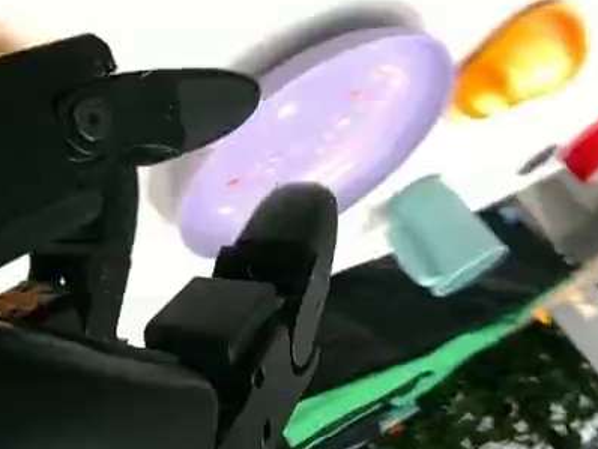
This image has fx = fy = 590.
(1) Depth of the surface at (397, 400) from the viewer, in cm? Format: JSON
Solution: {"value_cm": 146.7}
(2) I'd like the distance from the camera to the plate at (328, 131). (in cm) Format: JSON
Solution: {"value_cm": 38.8}
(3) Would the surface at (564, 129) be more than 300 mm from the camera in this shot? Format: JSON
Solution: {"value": true}
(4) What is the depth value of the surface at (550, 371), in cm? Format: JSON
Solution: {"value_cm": 382.6}
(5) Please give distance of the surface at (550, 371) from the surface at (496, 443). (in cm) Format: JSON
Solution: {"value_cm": 63.7}
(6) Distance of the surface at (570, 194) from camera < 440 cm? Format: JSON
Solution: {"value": true}
